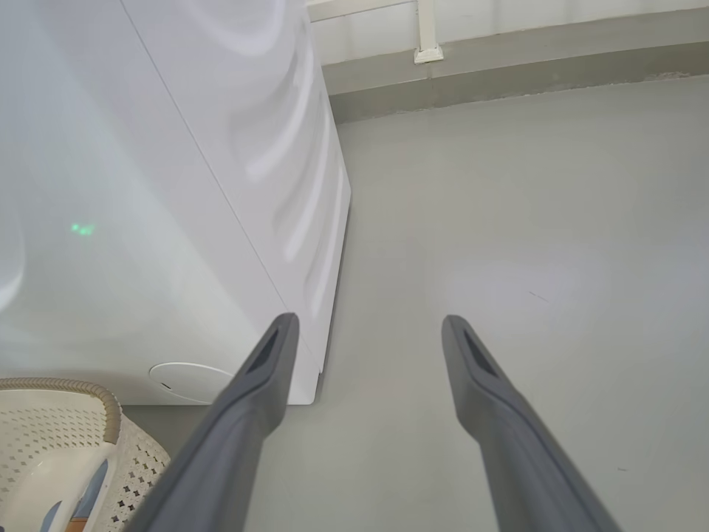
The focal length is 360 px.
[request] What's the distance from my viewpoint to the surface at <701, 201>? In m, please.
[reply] 0.495 meters from the camera.
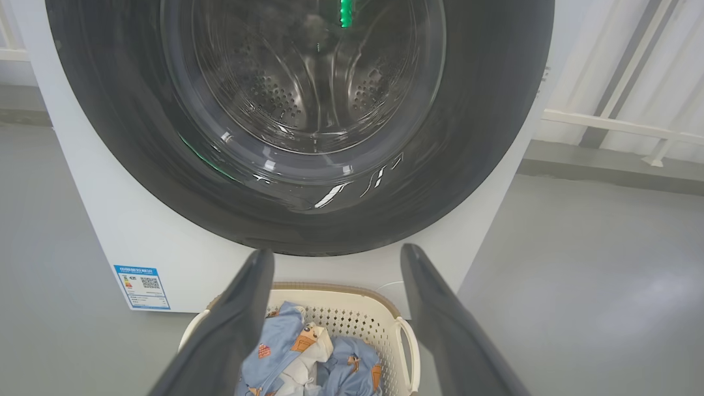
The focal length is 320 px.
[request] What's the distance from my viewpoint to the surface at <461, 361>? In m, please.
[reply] 0.072 meters from the camera.
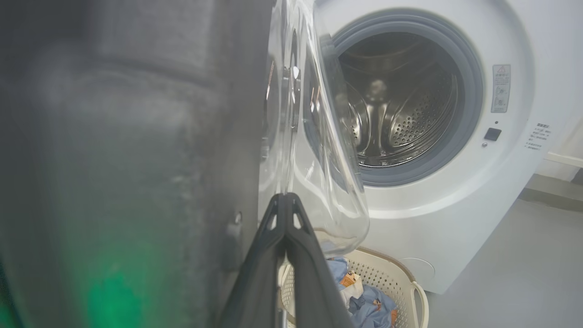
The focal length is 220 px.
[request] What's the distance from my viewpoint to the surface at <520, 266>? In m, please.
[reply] 0.705 meters from the camera.
